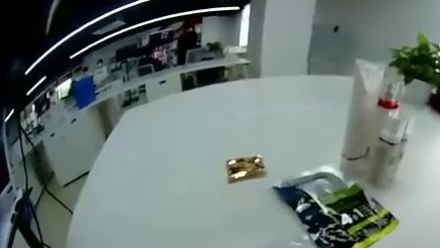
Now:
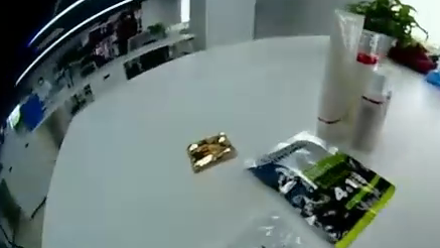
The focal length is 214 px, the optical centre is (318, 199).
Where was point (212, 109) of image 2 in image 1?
[254, 134]
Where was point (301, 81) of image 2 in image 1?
[337, 120]
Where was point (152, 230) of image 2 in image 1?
[183, 218]
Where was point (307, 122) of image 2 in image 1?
[333, 157]
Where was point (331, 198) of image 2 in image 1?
[338, 222]
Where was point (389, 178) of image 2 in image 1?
[394, 213]
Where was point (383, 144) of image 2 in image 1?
[397, 183]
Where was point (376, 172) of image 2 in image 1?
[384, 207]
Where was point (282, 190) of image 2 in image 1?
[297, 209]
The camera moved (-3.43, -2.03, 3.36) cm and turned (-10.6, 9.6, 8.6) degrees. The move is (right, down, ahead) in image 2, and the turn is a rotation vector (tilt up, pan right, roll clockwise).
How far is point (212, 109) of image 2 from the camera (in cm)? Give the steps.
Match in image 1: (254, 134)
Lens distortion: too large to triangulate
Estimated depth: about 34.3 cm
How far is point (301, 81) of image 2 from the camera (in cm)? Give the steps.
Match in image 1: (337, 120)
Lens distortion: too large to triangulate
Estimated depth: about 46.3 cm
